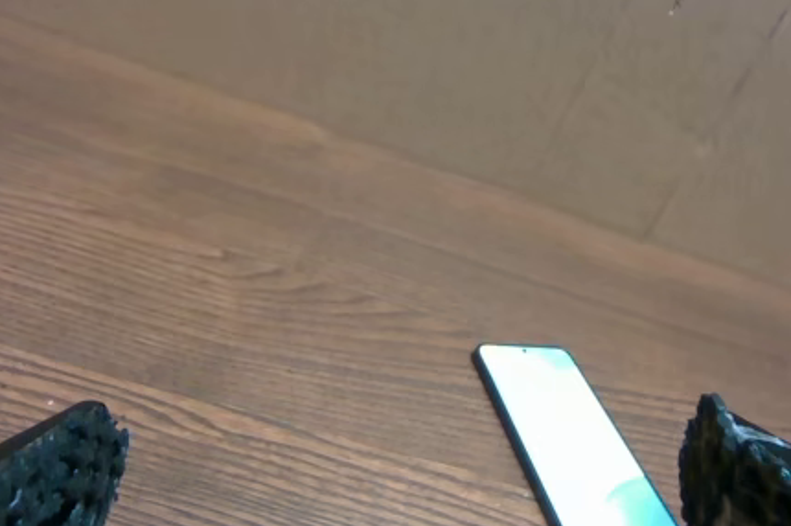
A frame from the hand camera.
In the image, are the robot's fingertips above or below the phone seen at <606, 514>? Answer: Above.
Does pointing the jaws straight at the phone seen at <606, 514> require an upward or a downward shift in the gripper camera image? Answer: Down.
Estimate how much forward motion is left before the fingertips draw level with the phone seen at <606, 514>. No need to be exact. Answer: 14 centimetres.
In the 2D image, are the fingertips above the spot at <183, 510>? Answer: Yes.
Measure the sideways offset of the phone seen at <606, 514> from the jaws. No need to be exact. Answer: 10 centimetres to the right.
